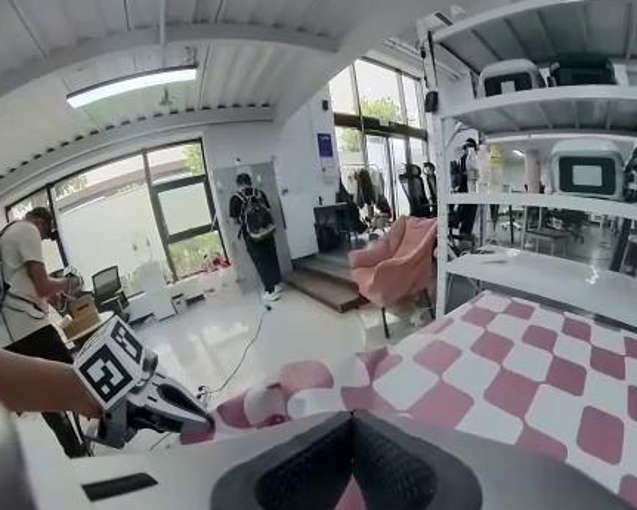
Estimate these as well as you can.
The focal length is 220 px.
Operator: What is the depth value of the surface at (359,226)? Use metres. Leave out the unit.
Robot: 4.49
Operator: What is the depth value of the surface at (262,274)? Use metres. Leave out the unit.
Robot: 2.89
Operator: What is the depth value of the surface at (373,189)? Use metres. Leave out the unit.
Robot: 4.50
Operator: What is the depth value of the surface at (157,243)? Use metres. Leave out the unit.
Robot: 3.28
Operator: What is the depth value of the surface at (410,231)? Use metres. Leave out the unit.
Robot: 1.93
